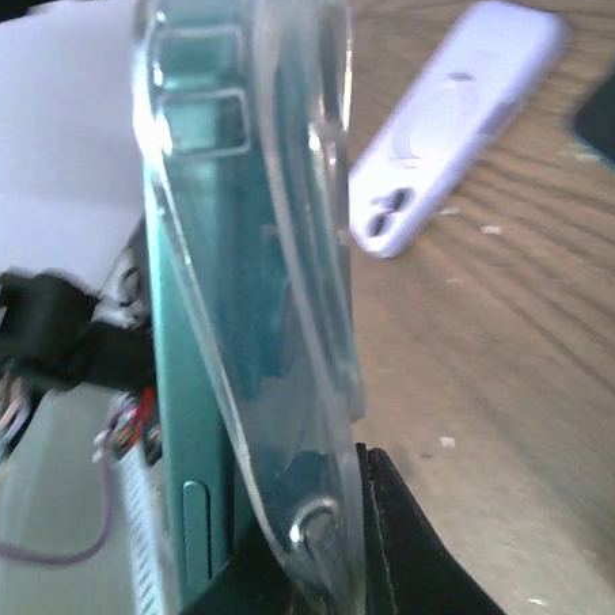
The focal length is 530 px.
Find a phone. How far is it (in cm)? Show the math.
Position in the image: (488, 65)
Edge pixels: (357, 242), (531, 8)
Apparent size = sqrt((531 - 357)^2 + (242 - 8)^2) = 292 px
Physical size: about 15.4 cm
Distance = focal length * physical size / apparent size = 530 * 15.4 / 292 = 28.0 cm
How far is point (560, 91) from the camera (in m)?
0.254
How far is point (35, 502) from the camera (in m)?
0.664
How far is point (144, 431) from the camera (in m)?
0.458
